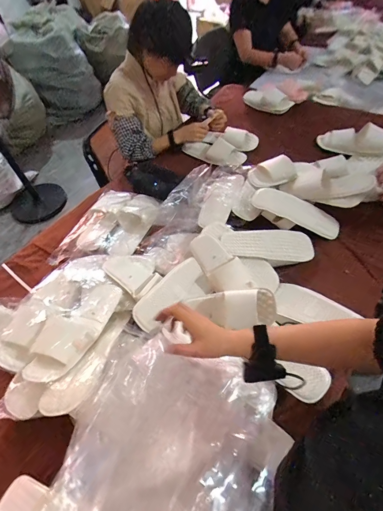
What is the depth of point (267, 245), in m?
0.83
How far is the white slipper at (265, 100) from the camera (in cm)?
139.0
